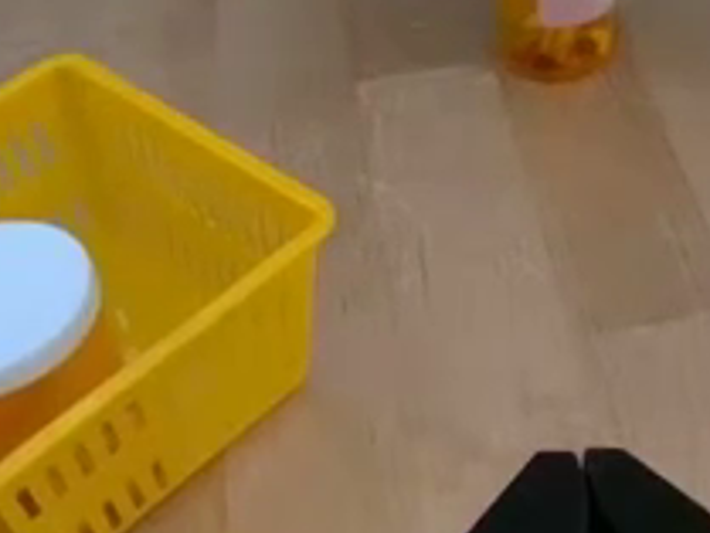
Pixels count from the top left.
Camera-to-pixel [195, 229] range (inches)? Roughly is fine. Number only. 12
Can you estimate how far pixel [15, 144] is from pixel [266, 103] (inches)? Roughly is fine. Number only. 4
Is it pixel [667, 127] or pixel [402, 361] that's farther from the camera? pixel [667, 127]
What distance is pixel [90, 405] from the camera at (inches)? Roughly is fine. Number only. 8
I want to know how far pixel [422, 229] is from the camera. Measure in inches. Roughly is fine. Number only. 13
